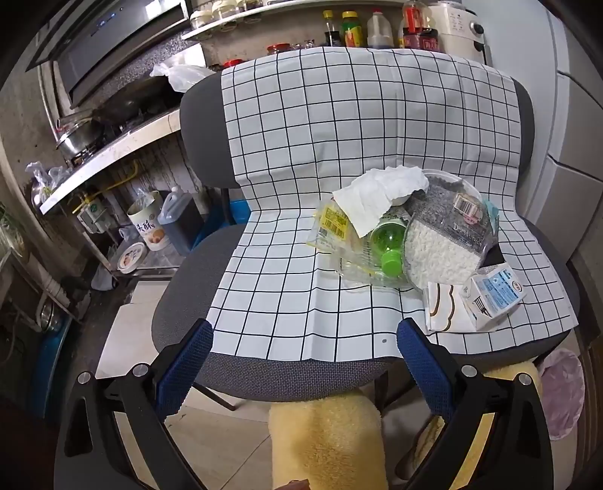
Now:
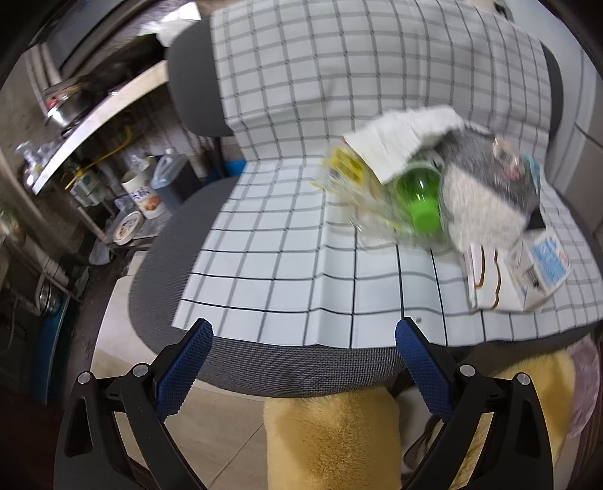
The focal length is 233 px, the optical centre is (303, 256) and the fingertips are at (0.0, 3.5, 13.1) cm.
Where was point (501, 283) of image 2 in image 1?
[455, 311]
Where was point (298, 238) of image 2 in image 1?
[296, 281]
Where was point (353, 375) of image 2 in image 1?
[338, 381]
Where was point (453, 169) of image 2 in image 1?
[416, 224]
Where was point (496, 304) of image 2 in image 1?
[447, 328]
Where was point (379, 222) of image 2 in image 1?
[358, 268]
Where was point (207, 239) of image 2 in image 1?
[222, 279]
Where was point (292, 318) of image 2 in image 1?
[292, 341]
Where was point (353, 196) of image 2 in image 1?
[338, 248]
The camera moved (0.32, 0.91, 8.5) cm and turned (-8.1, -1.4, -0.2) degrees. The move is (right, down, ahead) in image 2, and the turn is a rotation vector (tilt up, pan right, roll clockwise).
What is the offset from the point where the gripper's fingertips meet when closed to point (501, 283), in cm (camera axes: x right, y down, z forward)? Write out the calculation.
Match in image 1: (455, 311)
Lens distortion: too large to triangulate
Depth ~ 17.4 cm
Right of the camera ~ 20.5 cm
Down from the camera ~ 2.8 cm
From the fingertips = (right, down, depth) - fingertips = (20.5, 2.8, 17.4) - (0.0, 3.5, 13.1) = (20.5, -0.7, 4.3) cm
Between the fingers? no
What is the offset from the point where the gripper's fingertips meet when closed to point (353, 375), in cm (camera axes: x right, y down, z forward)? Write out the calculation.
Match in image 1: (338, 381)
Lens distortion: too large to triangulate
Depth ~ 18.4 cm
Right of the camera ~ 4.4 cm
Down from the camera ~ 10.5 cm
From the fingertips = (right, down, depth) - fingertips = (4.4, 10.5, 18.4) - (0.0, 3.5, 13.1) = (4.4, 7.0, 5.3) cm
Between the fingers? no
